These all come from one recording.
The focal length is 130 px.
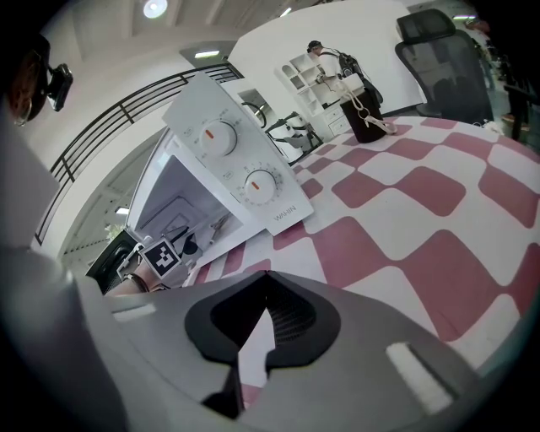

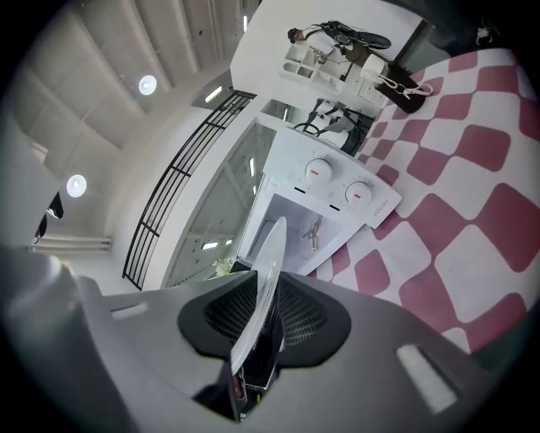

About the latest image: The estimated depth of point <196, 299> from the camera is 6 cm.
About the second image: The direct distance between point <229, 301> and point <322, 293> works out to 6 cm.
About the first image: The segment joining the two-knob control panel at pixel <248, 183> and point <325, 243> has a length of 12 cm.
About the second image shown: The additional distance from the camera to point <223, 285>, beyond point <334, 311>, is 2 cm.
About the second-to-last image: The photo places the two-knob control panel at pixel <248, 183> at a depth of 14 cm.
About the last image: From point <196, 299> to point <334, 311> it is 7 cm.
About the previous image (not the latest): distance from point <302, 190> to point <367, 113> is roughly 23 cm
